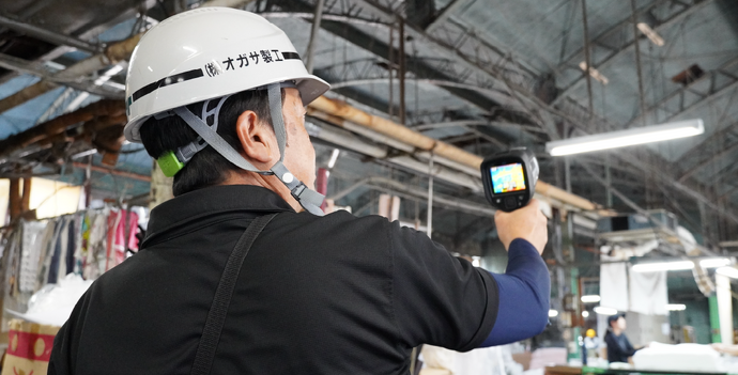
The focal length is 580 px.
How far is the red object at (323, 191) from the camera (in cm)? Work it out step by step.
Edges: (323, 167), (321, 208)
True span ≈ 34.9 cm
Span in the image = sqrt((323 - 321)^2 + (208 - 167)^2) = 41 px
Distance = focal length * true span / span in the image = 580 * 34.9 / 41 = 493.7 cm
